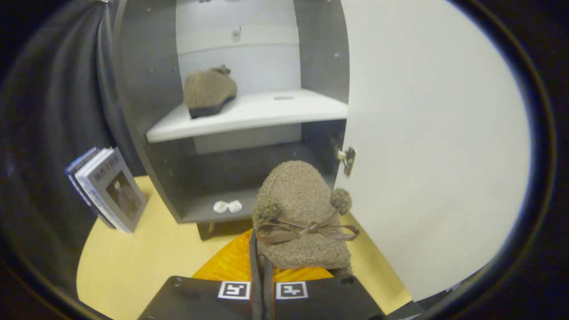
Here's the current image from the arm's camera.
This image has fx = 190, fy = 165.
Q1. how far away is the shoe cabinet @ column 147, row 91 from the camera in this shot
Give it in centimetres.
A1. Roughly 21.2 cm from the viewpoint.

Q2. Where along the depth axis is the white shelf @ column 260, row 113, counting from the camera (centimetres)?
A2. The depth is 25.6 cm.

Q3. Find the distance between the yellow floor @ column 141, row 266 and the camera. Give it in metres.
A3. 0.283 m, roughly.

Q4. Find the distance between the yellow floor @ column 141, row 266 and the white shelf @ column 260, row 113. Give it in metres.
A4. Roughly 0.504 m.

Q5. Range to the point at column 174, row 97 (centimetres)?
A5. Around 34.3 cm.

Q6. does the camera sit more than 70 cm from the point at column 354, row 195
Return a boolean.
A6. false

